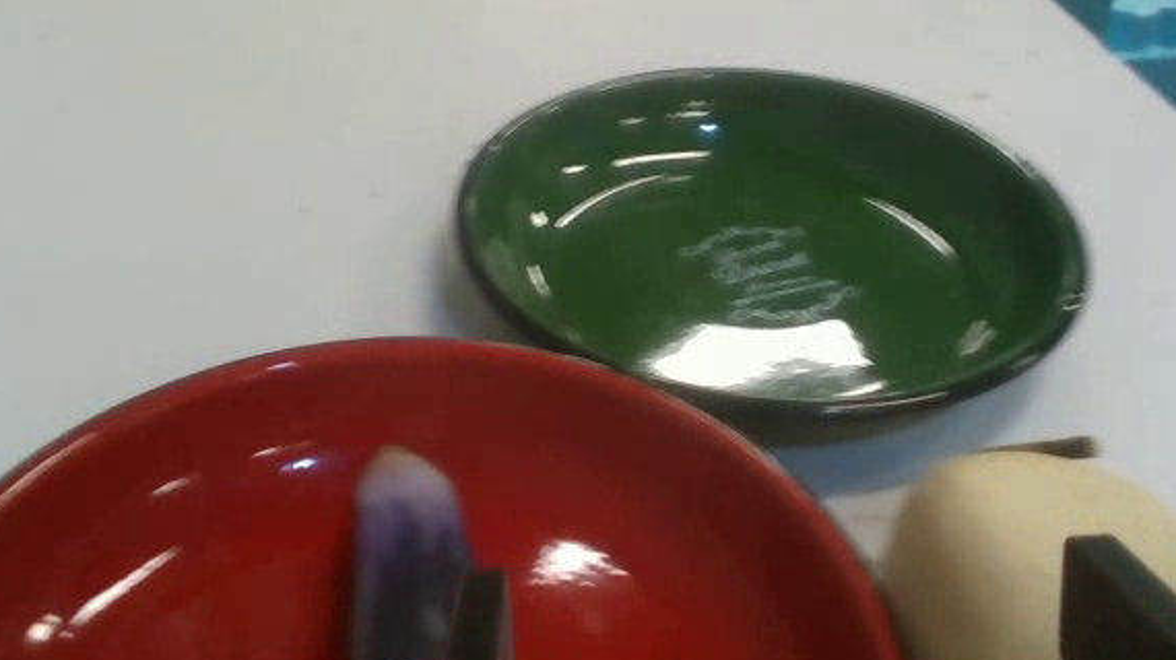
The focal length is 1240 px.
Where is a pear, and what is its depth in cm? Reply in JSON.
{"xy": [1014, 584], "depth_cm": 28.0}
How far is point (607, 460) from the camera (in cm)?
36.8
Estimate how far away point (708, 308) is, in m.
0.453
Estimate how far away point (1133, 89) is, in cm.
60.3
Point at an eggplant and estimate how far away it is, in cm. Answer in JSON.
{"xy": [399, 541], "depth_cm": 32.1}
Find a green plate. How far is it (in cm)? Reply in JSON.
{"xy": [570, 153], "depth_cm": 50.3}
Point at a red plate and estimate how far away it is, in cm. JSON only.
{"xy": [139, 564], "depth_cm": 34.1}
